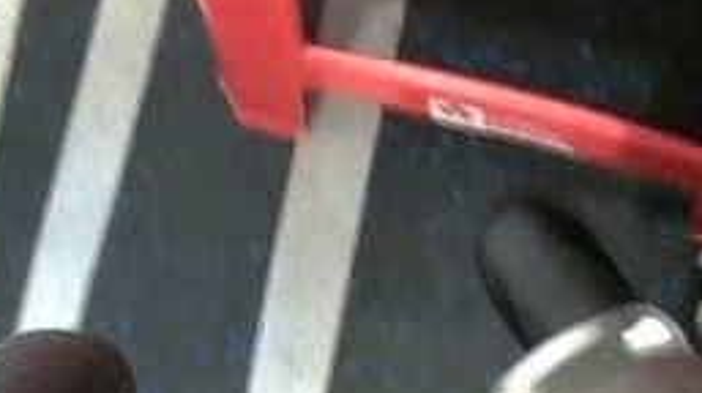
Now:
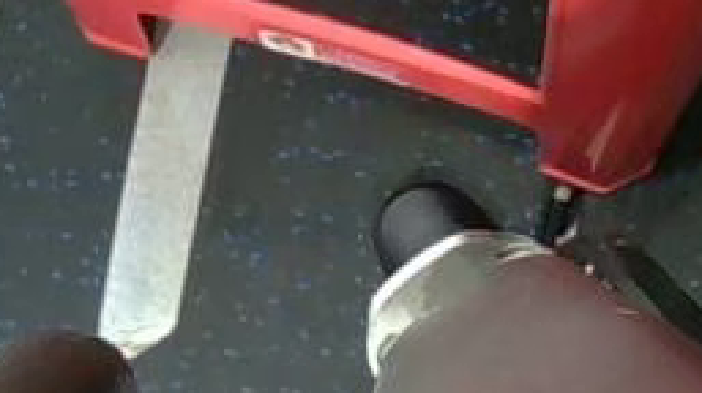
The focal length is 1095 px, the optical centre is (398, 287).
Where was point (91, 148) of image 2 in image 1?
[240, 226]
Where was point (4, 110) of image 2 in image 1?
[153, 193]
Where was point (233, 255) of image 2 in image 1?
[381, 329]
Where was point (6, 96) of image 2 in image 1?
[156, 177]
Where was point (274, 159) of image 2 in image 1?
[422, 233]
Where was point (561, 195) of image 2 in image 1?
out of view
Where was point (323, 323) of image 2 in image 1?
out of view
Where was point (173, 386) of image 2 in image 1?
out of view
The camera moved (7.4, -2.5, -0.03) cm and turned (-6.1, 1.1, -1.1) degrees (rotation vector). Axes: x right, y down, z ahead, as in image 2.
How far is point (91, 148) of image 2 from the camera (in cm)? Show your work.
Same point in image 1: (240, 226)
Lens distortion: small
Without the rotation = (240, 226) rotated by (6.1, -1.1, 1.1) degrees = (219, 104)
Parallax in x = 219 - 91 = 128 px
Pixels from centre = 219 - 398 = -179 px
Depth = (focal length * move right - pixels from centre * move ahead) / parallax = (1095 * 7.4 - (-179) * (-0.03)) / 128 = (8103 - 5.37) / 128 = 8097.63 / 128 = 63.3 cm
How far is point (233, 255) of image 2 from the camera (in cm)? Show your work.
Same point in image 1: (381, 329)
Lens distortion: small
Without the rotation = (381, 329) rotated by (6.1, -1.1, 1.1) degrees = (360, 212)
Parallax in x = 360 - 233 = 127 px
Pixels from centre = 360 - 398 = -38 px
Depth = (focal length * move right - pixels from centre * move ahead) / parallax = (1095 * 7.4 - (-38) * (-0.03)) / 127 = (8103 - 1.14) / 127 = 8101.86 / 127 = 63.8 cm
